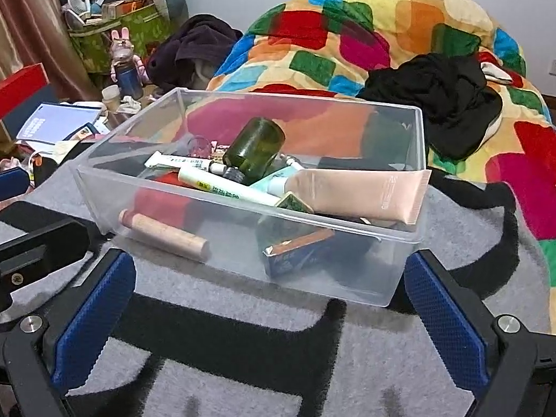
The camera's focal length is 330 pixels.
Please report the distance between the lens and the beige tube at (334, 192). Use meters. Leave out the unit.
0.217
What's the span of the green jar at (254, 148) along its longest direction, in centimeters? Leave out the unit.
5.6
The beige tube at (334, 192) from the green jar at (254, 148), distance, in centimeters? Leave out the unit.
10.1
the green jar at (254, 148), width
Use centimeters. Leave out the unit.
4.0
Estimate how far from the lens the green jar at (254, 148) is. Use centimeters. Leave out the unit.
29.4
